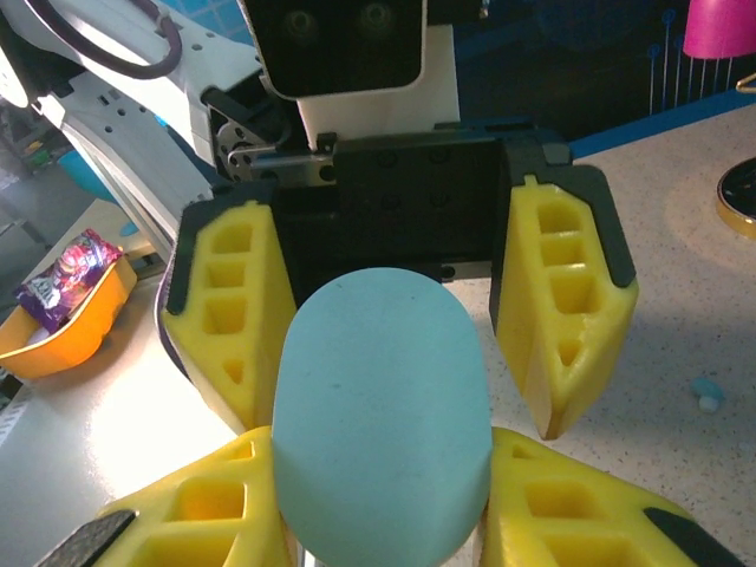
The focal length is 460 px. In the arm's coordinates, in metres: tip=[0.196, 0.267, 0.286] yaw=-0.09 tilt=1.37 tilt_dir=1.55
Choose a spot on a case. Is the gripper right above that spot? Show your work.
Case: pixel (380, 402)
Going straight down, the gripper lands at: (386, 460)
Offset right in the image: about 0.005 m
Offset up in the image: about 0.000 m
Image right, in the arm's axes = (cos(yaw), sin(yaw)) = (cos(-0.09), sin(-0.09)) = (0.996, -0.090)
Image up, in the arm's axes = (-sin(yaw), cos(yaw)) = (0.090, 0.996)
Move = offset right * image right + offset up * image up = 0.005 * (0.996, -0.090) + 0.000 * (0.090, 0.996) = (0.005, 0.000) m
New position = tip + move = (0.196, 0.267) + (0.005, 0.000) = (0.201, 0.267) m
Length of the move = sqrt(0.005^2 + 0.000^2) = 0.005 m
Lined up (within 0.02 m)? 0.005 < 0.02, so yes
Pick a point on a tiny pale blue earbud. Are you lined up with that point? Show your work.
Tiny pale blue earbud: pixel (706, 393)
Going straight down, the gripper lands at: (386, 460)
Offset right in the image: about 0.177 m
Offset up in the image: about 0.173 m
Image right, in the arm's axes = (cos(yaw), sin(yaw)) = (cos(-0.09), sin(-0.09)) = (0.996, -0.090)
Image up, in the arm's axes = (-sin(yaw), cos(yaw)) = (0.090, 0.996)
Move = offset right * image right + offset up * image up = 0.177 * (0.996, -0.090) + 0.173 * (0.090, 0.996) = (0.192, 0.156) m
New position = tip + move = (0.196, 0.267) + (0.192, 0.156) = (0.388, 0.423) m
Length of the move = sqrt(0.192^2 + 0.156^2) = 0.247 m
Lined up (within 0.02 m)? 0.247 >= 0.02, so no
